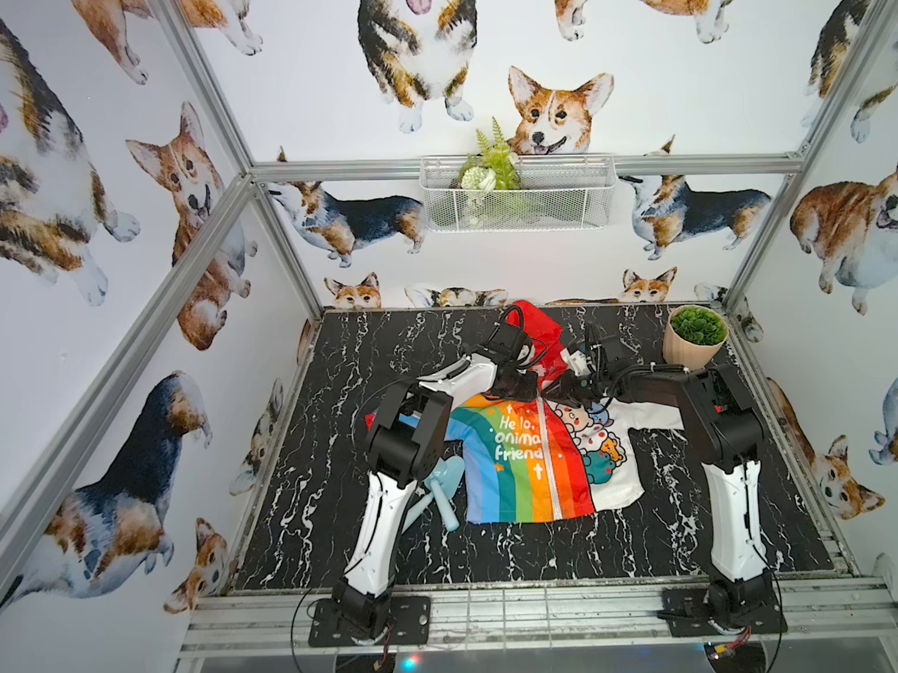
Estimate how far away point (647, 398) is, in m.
0.751
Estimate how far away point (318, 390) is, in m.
1.069
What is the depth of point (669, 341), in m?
1.052
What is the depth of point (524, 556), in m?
0.822
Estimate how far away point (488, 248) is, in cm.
114.3
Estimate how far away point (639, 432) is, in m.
0.982
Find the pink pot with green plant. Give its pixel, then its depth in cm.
(694, 335), 102.8 cm
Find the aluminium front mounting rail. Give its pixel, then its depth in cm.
(581, 621), 75.2 cm
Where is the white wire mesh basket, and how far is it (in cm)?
(582, 197), 87.3 cm
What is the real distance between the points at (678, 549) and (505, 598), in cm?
33.7
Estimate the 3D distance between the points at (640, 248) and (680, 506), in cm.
63.4
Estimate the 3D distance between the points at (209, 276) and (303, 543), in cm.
53.7
